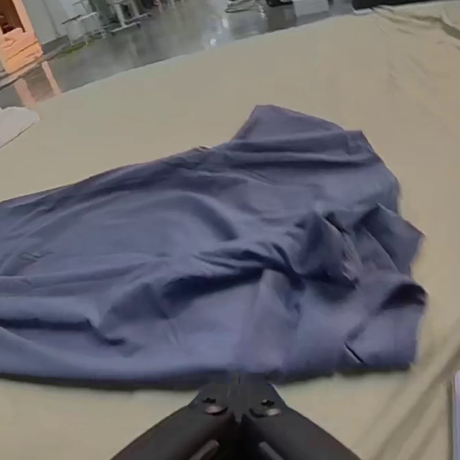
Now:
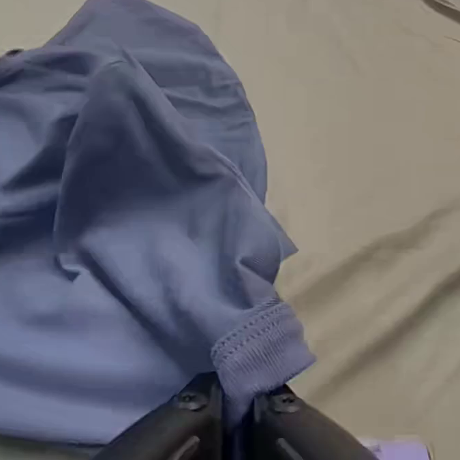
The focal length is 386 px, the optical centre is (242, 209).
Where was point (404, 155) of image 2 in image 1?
out of view
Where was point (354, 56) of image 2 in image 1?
[444, 122]
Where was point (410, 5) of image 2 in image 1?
out of view
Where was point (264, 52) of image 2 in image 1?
[379, 134]
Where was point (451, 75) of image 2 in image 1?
out of view
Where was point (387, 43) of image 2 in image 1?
out of view
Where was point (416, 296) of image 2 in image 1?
out of view
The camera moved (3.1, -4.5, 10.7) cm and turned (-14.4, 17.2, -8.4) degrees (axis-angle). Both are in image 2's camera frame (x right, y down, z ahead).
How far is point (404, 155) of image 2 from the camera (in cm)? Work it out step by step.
Same point in image 1: out of view, so can't triangulate
Depth by eye ≈ 26.8 cm
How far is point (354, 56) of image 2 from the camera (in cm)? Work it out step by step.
Same point in image 1: (444, 122)
Lens distortion: too large to triangulate
Depth by eye ≈ 34.5 cm
